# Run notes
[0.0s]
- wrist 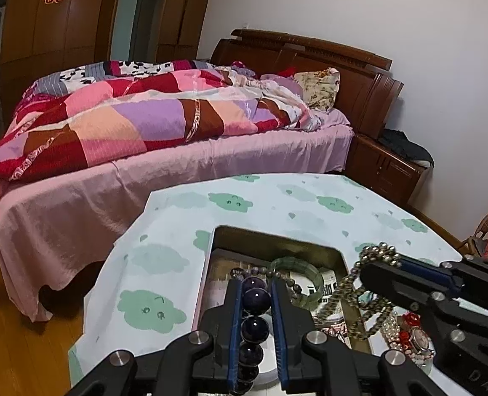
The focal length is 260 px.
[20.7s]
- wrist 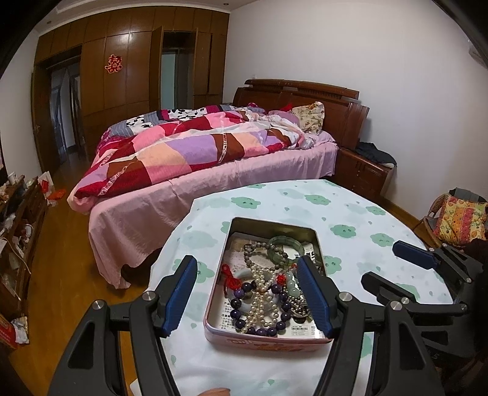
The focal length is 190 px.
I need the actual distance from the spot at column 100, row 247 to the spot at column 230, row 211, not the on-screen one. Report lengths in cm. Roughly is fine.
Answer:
Around 65 centimeters.
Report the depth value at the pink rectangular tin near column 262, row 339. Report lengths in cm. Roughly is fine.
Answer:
Somewhere near 15 centimeters.
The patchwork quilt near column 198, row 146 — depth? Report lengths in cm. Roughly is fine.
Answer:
89 centimeters from the camera.
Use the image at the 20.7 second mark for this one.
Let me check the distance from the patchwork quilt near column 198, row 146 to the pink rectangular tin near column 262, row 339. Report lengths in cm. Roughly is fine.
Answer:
Best guess: 90 centimeters.
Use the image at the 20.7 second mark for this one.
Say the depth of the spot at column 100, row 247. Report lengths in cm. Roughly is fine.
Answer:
About 61 centimeters.
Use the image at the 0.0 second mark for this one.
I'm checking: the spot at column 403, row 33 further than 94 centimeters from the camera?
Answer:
Yes
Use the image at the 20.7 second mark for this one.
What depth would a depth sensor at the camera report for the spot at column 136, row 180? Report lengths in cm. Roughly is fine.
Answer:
Maybe 70 centimeters.
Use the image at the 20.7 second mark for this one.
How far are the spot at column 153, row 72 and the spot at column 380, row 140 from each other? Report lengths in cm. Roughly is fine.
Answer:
Just about 320 centimeters.
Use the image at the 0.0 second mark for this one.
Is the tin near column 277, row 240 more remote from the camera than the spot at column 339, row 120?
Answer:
No
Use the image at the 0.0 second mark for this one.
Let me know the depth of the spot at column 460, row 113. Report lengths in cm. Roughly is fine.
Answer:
I'd say 126 centimeters.
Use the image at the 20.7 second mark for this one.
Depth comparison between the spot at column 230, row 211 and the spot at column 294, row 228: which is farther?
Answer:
Looks like the spot at column 230, row 211.
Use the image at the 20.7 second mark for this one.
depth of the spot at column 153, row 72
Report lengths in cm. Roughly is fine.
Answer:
Its depth is about 206 centimeters.
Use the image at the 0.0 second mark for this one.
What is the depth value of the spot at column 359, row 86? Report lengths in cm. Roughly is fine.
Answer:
Its depth is about 160 centimeters.
